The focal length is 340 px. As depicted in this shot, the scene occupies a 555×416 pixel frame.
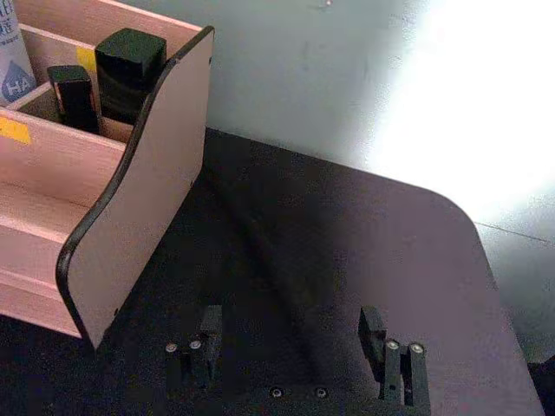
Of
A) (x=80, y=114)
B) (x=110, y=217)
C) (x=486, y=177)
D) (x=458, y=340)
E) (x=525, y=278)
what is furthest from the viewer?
(x=525, y=278)

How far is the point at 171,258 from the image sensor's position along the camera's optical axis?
267 millimetres

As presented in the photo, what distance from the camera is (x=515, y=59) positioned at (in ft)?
1.034

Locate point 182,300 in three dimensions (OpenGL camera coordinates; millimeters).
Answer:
(-67, -66, -246)

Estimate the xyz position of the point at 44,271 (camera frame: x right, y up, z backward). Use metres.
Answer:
(-0.123, -0.034, -0.180)

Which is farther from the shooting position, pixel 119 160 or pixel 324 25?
pixel 324 25

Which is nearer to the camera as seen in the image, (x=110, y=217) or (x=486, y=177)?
(x=110, y=217)

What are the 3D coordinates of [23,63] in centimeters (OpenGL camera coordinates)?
(-15.3, 8.8, -20.6)

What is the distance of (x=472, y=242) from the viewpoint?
361 mm

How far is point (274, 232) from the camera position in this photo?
0.308m

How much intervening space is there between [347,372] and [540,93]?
1.069 feet

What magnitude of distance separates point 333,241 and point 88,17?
0.268 metres

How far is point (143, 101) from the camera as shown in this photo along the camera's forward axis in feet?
0.618

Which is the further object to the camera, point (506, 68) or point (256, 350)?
point (506, 68)

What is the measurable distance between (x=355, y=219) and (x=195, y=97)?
0.625 feet

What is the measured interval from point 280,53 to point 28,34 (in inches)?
8.29

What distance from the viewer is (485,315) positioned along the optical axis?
0.982 feet

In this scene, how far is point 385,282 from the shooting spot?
298 mm

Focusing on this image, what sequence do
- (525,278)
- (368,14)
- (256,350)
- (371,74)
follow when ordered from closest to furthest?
1. (256,350)
2. (368,14)
3. (371,74)
4. (525,278)

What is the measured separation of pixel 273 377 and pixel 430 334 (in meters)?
0.136

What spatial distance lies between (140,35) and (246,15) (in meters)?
0.161

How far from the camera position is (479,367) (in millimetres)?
263

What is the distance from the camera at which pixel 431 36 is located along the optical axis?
31.1 centimetres
